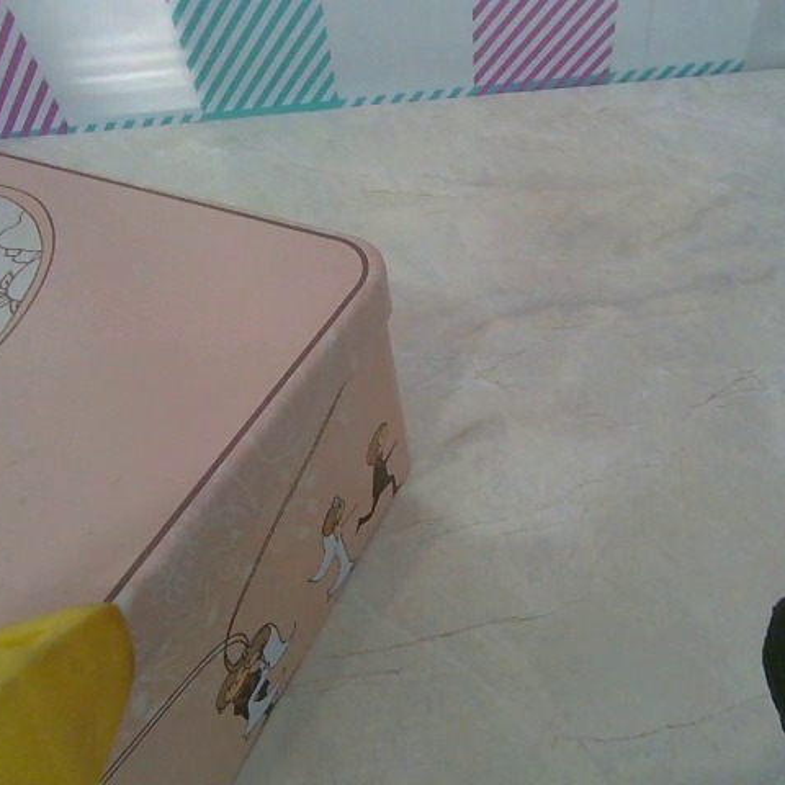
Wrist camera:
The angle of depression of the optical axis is 50 degrees.
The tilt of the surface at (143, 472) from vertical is 87 degrees.
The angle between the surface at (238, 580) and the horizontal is 90 degrees.
